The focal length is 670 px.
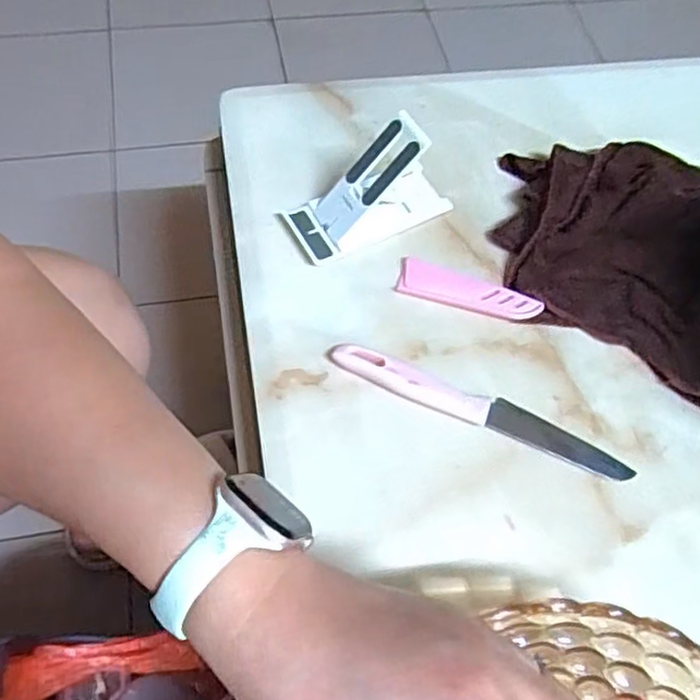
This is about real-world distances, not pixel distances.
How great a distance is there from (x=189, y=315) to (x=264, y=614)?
29.30 inches

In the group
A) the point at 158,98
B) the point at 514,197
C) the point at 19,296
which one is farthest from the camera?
the point at 158,98

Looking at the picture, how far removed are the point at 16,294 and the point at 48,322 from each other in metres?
0.017

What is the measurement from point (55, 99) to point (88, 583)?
3.400 ft

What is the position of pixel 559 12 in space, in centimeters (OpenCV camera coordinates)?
(42.5, -68.6, 137.9)

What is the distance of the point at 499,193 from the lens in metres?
0.524

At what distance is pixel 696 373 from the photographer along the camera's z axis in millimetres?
456

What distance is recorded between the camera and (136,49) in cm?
126.4

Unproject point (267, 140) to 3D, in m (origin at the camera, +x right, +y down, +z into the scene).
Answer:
(-0.065, -0.165, 0.521)

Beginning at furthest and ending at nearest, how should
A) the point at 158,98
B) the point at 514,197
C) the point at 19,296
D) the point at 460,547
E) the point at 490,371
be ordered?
the point at 158,98 → the point at 514,197 → the point at 490,371 → the point at 460,547 → the point at 19,296

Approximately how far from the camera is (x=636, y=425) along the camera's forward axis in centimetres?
44.2

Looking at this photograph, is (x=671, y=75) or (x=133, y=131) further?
(x=133, y=131)

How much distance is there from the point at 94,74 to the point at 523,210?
44.30 inches

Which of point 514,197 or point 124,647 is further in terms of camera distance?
point 514,197

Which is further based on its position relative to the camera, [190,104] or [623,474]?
[190,104]

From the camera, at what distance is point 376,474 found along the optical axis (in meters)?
0.411

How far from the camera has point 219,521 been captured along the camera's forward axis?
250 mm

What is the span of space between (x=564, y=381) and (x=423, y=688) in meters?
0.270

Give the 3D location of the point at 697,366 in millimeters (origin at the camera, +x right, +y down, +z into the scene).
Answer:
(227, 11, 457)

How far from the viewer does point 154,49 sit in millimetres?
1269

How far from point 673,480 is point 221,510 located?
303mm

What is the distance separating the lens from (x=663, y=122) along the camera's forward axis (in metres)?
0.571

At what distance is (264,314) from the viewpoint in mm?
451
